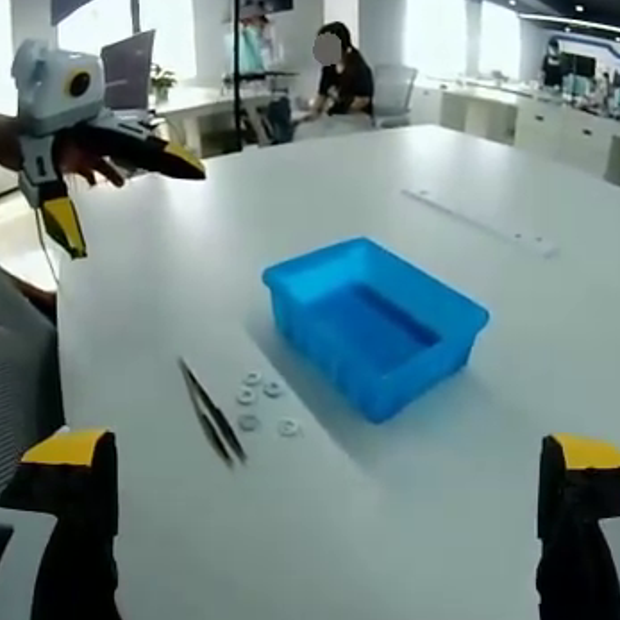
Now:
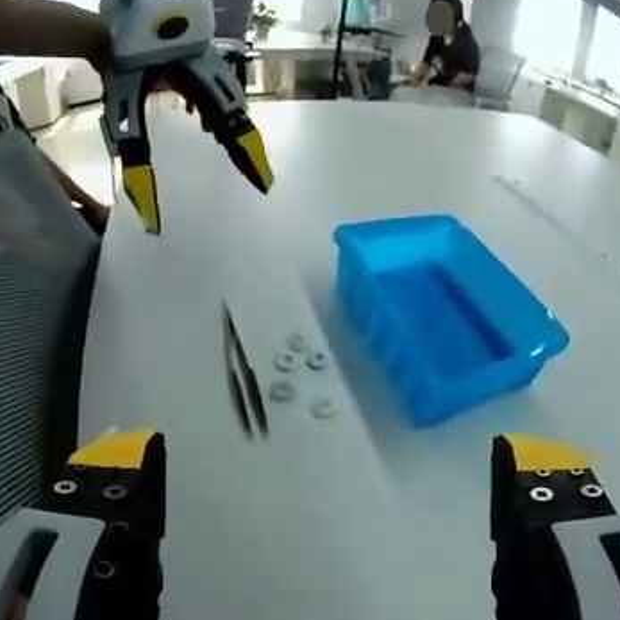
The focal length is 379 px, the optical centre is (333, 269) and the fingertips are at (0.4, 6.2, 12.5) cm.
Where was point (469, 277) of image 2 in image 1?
[391, 288]
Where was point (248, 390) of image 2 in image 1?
[220, 427]
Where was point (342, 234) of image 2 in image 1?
[269, 276]
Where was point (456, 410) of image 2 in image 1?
[404, 402]
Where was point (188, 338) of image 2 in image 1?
[154, 392]
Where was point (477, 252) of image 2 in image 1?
[395, 265]
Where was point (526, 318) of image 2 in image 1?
[449, 310]
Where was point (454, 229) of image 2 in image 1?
[370, 249]
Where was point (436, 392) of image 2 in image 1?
[382, 391]
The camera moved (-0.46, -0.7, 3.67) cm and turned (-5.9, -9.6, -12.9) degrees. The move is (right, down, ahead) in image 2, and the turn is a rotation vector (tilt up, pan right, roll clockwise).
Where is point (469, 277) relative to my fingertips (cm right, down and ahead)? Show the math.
Match in image 1: (391, 288)
Lens distortion: too large to triangulate
Depth by eye ≈ 31.9 cm
Right of the camera ≈ 12.0 cm
Down from the camera ≈ 0.8 cm
Offset = (right, down, depth) − fingertips = (12.0, 0.8, 31.9) − (0.4, 6.2, 12.5) = (11.6, -5.4, 19.4) cm
Would closing now pinch that exact spot? no
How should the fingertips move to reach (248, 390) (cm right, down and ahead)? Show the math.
Match in image 1: (220, 427)
Lens distortion: too large to triangulate
Depth by eye ≈ 23.7 cm
Right of the camera ≈ -5.6 cm
Down from the camera ≈ 8.0 cm
Offset = (right, down, depth) − fingertips = (-5.6, 8.0, 23.7) − (0.4, 6.2, 12.5) = (-6.0, 1.8, 11.2) cm
Would closing now pinch that exact spot? no
